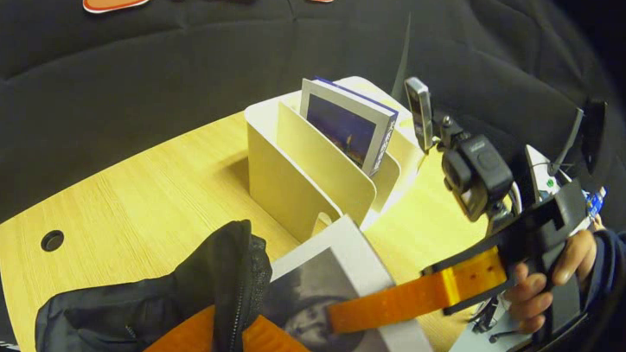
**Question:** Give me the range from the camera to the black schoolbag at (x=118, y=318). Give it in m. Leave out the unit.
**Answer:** 0.248

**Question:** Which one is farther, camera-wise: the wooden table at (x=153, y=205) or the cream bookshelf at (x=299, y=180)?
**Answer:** wooden table

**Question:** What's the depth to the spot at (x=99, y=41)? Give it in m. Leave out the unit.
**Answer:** 0.305

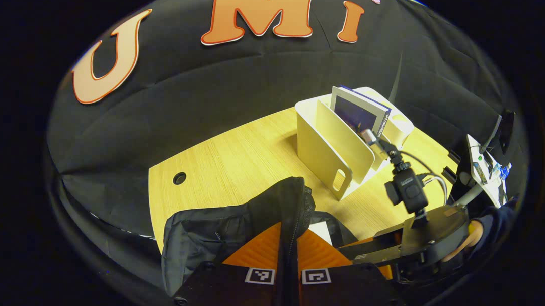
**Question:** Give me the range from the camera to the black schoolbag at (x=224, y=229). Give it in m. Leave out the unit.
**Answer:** 0.317

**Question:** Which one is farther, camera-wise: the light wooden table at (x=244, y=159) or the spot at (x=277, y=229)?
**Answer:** light wooden table at (x=244, y=159)

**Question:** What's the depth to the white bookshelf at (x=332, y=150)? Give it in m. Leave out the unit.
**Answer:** 0.330

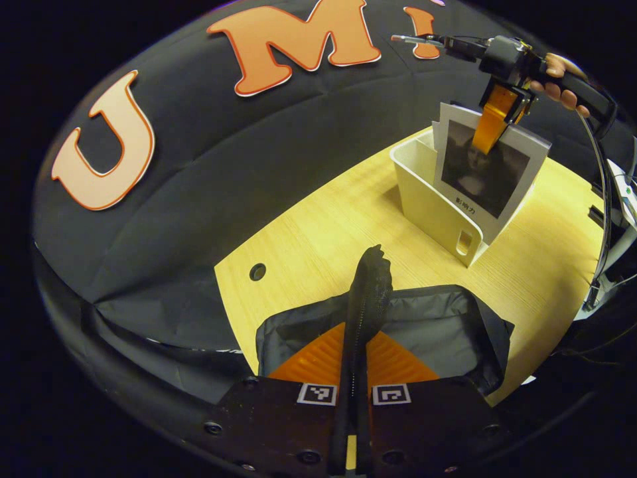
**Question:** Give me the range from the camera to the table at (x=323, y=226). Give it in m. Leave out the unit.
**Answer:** 0.572

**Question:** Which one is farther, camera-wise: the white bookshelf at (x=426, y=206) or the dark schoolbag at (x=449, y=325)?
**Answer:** white bookshelf

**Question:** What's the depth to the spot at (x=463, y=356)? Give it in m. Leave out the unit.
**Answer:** 0.237

